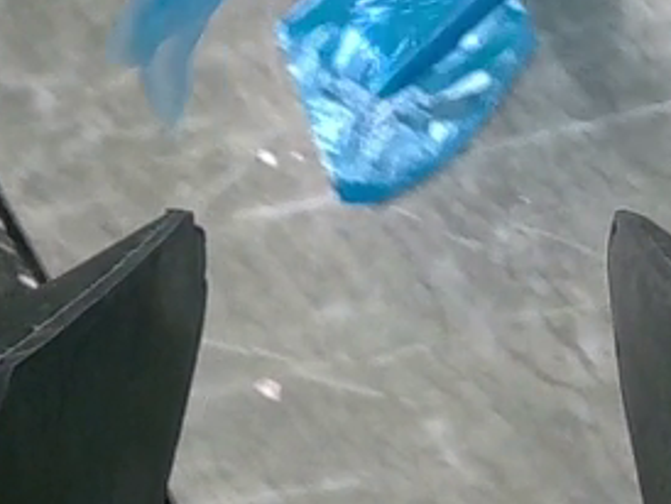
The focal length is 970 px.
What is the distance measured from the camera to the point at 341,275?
0.446 m

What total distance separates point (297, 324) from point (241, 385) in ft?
0.135

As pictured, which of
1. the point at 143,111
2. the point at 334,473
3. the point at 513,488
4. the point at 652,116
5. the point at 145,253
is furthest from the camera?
the point at 143,111

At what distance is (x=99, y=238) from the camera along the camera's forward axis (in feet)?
1.629

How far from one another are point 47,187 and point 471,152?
22.4cm

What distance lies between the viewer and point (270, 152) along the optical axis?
18.00 inches

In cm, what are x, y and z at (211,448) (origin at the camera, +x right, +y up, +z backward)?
(-5.7, -9.1, -47.6)

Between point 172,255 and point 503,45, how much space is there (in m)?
0.302

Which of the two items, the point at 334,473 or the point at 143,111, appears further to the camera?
the point at 143,111

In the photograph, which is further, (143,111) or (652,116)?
(143,111)

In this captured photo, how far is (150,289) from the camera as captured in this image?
0.128 meters

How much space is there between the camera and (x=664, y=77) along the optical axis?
38.4 centimetres

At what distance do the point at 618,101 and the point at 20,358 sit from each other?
1.116 ft

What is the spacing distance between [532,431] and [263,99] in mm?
194

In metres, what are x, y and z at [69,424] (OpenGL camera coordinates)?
(-0.026, -0.017, -0.103)

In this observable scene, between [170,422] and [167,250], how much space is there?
0.023 metres

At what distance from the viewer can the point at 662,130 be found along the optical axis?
0.386 m

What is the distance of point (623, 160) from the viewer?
393 mm

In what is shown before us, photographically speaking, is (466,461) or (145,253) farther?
(466,461)

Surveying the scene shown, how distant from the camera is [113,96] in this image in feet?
1.608

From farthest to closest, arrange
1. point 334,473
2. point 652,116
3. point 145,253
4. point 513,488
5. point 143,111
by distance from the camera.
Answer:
point 143,111, point 334,473, point 513,488, point 652,116, point 145,253

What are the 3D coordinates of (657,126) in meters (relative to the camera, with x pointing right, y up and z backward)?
(0.134, 0.052, -0.387)

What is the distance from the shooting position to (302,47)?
1.464 feet
